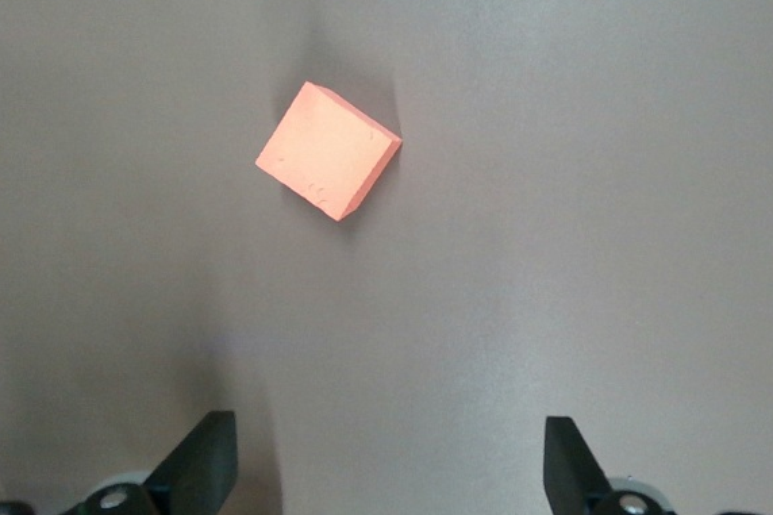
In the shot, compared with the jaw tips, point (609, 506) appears lower.
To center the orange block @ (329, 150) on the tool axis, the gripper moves 0.047m left and 0.105m up.
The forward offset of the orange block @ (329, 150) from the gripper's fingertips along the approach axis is 0.158m.
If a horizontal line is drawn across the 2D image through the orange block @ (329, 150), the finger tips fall below it.
